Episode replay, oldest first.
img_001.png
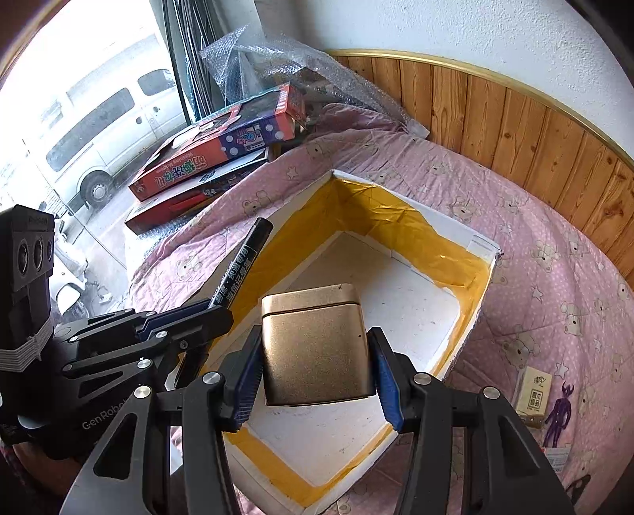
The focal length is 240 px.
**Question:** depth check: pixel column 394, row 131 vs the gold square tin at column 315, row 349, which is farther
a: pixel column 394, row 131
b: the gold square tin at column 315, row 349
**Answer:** a

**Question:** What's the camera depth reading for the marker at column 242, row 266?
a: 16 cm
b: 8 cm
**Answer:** a

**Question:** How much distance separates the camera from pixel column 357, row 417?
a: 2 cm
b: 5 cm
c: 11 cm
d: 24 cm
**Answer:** d

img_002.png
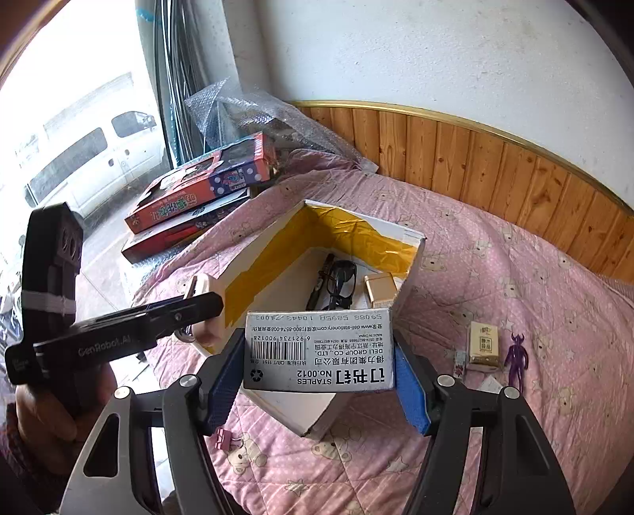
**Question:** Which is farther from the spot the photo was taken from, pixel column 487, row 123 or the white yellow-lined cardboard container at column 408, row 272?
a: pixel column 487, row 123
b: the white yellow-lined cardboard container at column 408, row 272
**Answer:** a

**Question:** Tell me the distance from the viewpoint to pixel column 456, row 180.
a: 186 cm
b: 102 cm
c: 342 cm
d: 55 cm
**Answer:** d

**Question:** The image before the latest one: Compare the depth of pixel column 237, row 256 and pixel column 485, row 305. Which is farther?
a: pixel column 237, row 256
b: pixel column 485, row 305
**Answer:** b

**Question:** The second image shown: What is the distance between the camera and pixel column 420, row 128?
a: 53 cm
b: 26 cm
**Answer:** a

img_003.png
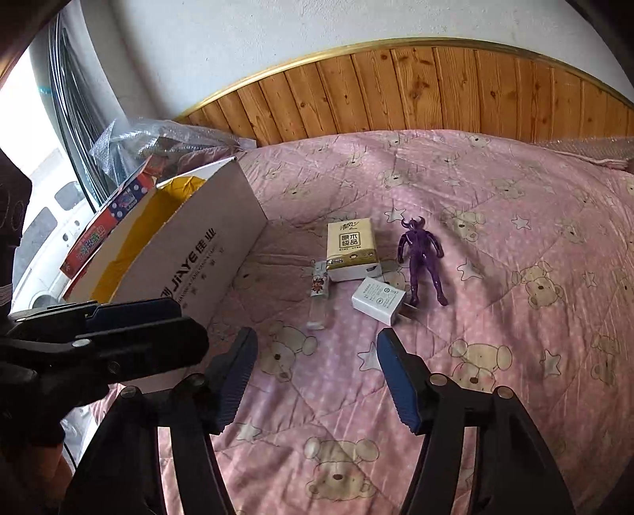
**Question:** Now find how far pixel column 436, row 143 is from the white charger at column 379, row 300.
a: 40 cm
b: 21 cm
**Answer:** a

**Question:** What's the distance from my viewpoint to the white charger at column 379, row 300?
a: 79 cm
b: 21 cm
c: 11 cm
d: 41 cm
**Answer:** b

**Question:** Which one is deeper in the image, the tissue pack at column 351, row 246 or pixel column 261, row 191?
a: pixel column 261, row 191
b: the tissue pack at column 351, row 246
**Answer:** a

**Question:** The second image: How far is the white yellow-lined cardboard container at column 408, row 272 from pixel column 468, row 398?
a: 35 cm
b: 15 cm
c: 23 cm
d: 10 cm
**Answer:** c

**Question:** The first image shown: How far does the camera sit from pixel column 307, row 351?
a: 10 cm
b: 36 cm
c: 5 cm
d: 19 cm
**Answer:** a

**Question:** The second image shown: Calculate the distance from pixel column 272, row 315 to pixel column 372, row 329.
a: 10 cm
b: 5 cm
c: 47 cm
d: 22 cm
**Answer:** b

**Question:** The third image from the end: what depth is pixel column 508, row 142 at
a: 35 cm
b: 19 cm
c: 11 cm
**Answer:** a

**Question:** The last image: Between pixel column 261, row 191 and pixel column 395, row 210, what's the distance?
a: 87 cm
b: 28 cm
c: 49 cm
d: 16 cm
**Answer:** b

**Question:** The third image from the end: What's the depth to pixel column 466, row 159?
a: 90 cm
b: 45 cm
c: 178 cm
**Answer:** b

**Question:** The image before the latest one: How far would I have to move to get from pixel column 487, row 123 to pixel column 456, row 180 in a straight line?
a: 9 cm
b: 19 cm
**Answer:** b

